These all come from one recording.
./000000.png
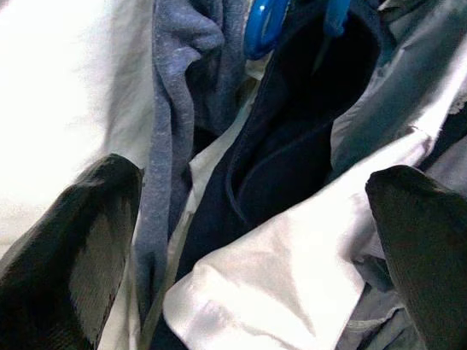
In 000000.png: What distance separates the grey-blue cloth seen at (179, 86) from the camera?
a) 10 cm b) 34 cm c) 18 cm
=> c)
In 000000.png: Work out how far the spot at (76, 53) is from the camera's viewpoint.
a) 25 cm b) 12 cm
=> a)
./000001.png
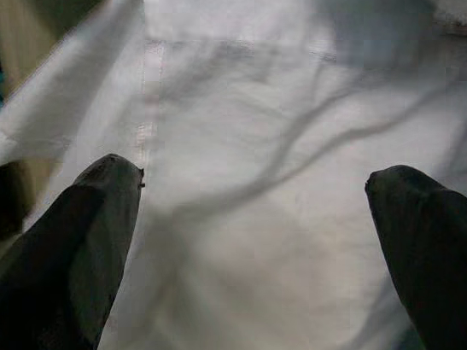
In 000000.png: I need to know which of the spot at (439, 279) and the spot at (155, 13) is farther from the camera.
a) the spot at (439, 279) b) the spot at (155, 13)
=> b)
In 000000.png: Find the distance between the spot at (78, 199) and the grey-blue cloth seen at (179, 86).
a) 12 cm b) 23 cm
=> a)
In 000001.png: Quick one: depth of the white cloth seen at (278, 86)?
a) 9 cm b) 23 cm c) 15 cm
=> c)
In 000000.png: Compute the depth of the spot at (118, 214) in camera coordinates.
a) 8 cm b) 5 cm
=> a)
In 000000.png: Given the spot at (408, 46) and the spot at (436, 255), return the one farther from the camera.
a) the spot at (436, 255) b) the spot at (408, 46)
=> b)
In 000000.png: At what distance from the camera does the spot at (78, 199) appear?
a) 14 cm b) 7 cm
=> b)
